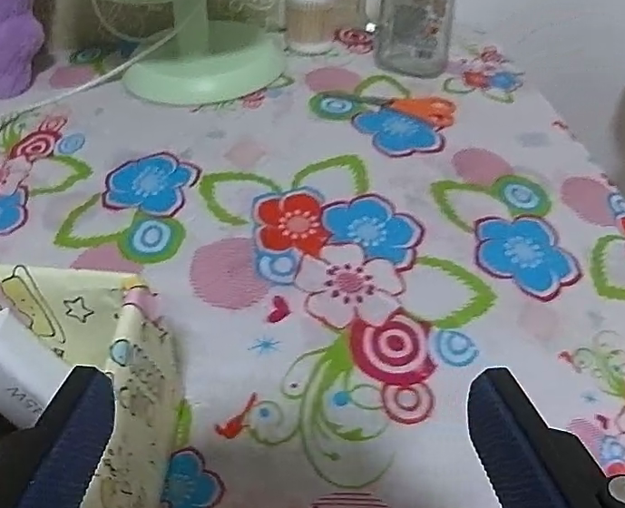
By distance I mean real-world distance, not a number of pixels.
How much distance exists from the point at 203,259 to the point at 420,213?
0.530 ft

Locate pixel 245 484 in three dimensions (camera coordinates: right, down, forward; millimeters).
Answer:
(-33, 116, 262)

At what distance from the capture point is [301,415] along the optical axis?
29.1 centimetres

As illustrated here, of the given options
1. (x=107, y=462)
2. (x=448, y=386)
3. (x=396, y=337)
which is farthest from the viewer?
(x=396, y=337)

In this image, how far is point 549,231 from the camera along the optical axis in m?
0.398

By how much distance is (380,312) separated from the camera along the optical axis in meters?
0.343

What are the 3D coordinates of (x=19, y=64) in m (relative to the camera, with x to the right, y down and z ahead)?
(-0.319, -0.204, 0.524)

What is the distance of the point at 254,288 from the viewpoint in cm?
35.4

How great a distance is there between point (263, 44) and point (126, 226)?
28.2 centimetres

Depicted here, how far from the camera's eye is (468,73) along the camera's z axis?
57.8cm

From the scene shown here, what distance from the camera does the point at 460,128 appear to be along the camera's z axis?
19.43 inches

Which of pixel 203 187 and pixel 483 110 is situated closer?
pixel 203 187

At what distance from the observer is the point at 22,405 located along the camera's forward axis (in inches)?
9.49

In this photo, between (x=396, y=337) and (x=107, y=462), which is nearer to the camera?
(x=107, y=462)

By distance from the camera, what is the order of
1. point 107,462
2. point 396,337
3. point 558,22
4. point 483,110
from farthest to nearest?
point 558,22 → point 483,110 → point 396,337 → point 107,462

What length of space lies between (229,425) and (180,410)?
0.090 feet

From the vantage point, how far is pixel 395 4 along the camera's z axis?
20.40 inches

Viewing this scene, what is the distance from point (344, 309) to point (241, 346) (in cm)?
6.7

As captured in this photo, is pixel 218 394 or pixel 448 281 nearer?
pixel 218 394

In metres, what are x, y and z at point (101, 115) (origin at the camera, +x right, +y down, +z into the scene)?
(-0.206, -0.134, 0.505)

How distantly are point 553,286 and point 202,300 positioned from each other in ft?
0.772

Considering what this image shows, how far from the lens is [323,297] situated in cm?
34.9

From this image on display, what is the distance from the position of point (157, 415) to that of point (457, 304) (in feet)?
0.653
